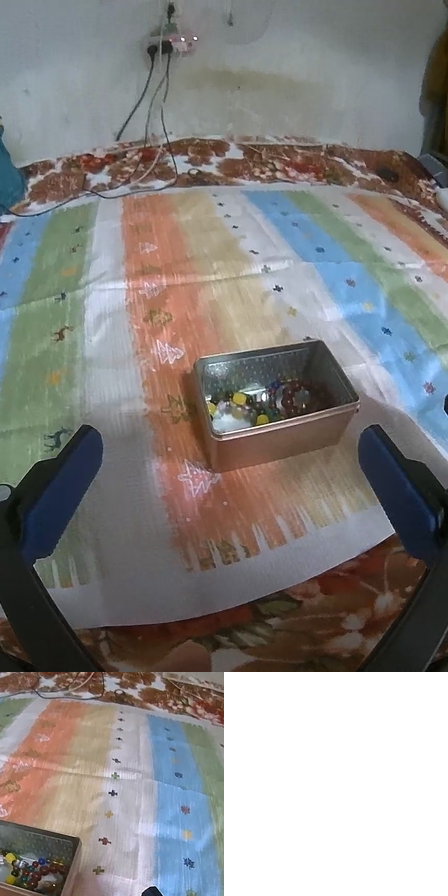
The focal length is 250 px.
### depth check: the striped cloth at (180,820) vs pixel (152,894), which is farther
The striped cloth at (180,820)

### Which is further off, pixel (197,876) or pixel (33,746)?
Pixel (33,746)

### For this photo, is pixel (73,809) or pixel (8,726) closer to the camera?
Pixel (73,809)

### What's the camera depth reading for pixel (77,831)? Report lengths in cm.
37 centimetres

